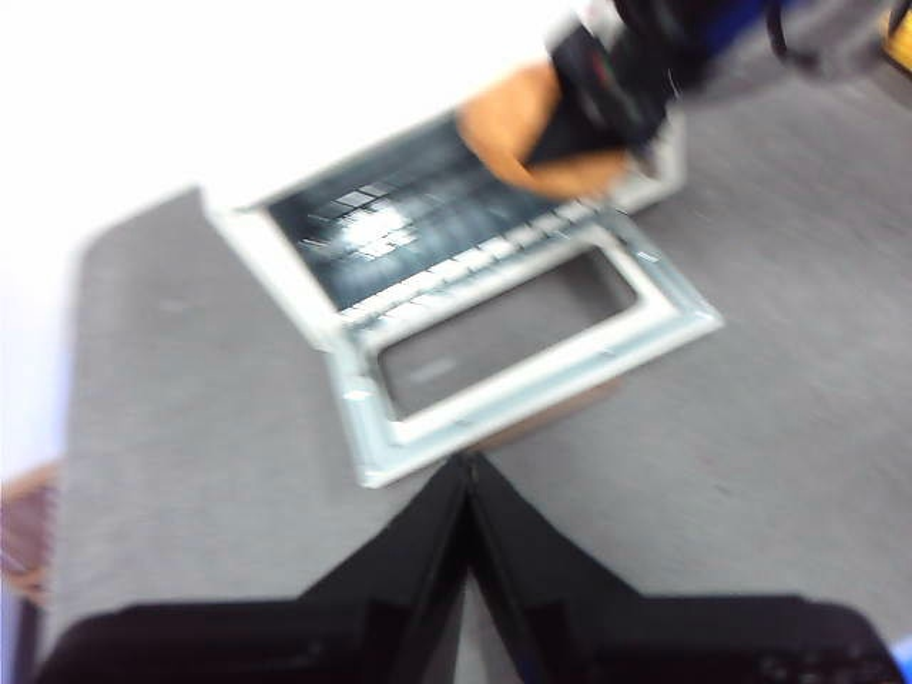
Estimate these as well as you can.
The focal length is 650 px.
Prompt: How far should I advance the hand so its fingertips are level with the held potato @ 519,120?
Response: It's 344 millimetres.

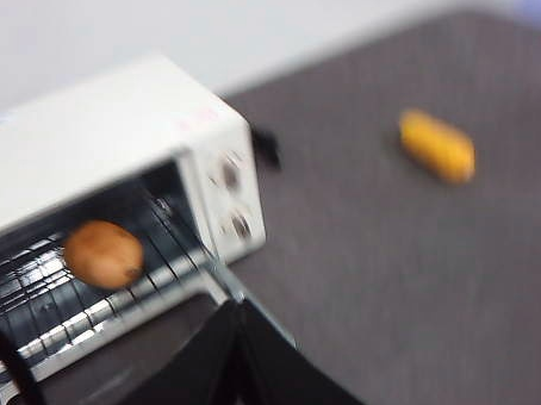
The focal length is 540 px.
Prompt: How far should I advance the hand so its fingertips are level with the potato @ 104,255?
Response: It's 365 millimetres.

